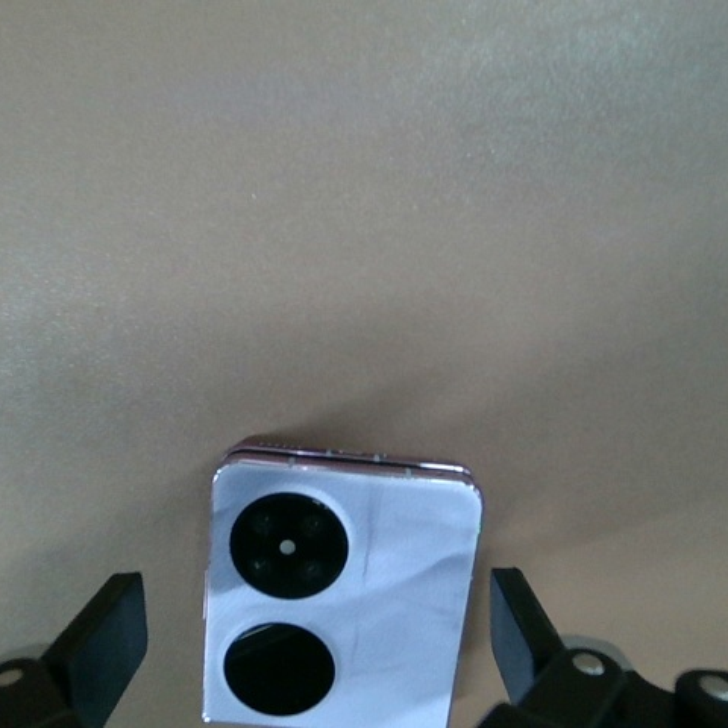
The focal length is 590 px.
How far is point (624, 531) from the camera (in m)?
0.173
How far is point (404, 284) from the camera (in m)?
0.158
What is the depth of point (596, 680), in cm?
10.0
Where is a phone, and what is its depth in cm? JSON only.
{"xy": [342, 560], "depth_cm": 15.5}
